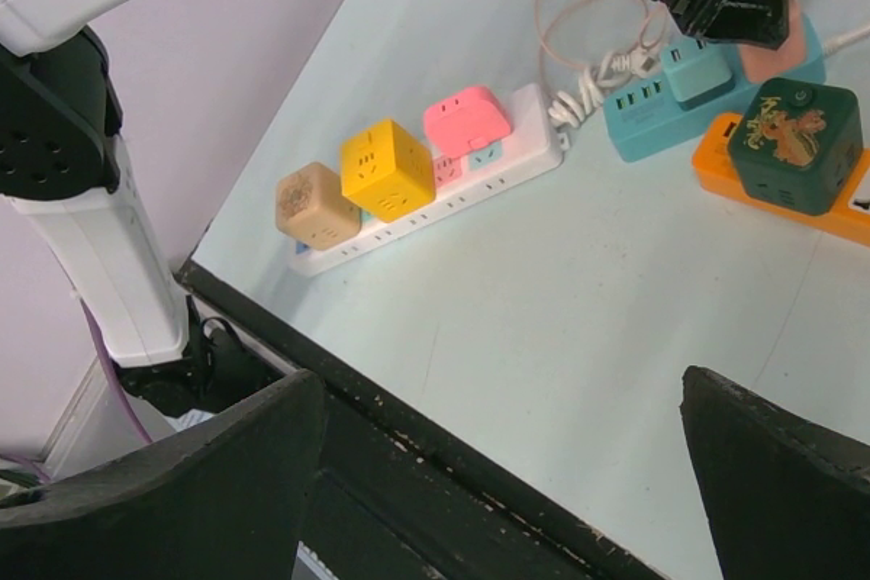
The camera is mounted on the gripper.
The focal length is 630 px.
- If I poke the right side of the tan cube at 316,213, as seen in the image, does it move closer to the pink plug at 466,122?
- No.
- Looking from the camera, should the label 'the tan cube at 316,213 is on the right of the pink plug at 466,122' be rejected?
- Yes.
